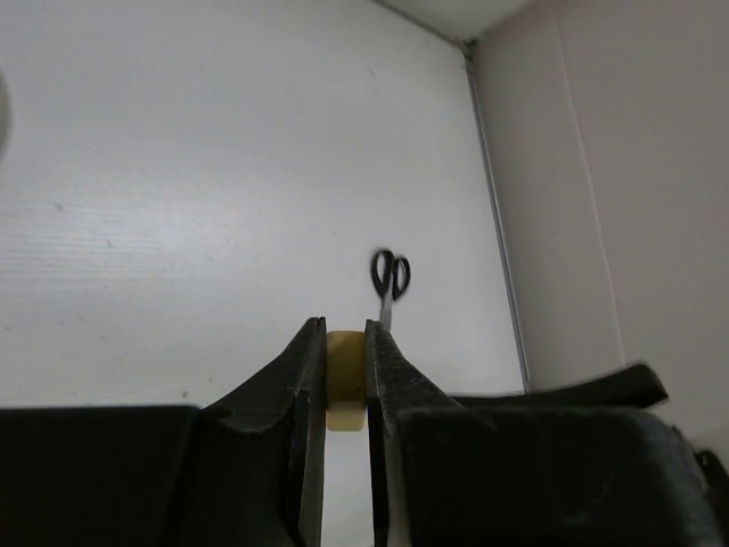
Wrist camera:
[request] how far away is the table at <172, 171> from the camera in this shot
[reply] 0.394 m
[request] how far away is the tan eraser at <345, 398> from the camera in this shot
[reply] 0.122 m
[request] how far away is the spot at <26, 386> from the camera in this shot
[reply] 0.298 m
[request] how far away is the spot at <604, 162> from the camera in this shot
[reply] 0.717 m
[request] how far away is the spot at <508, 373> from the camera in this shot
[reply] 0.735 m
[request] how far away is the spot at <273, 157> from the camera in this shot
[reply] 0.474 m
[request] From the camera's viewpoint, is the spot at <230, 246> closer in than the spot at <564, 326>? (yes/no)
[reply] yes
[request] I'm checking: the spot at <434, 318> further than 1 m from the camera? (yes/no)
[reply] no
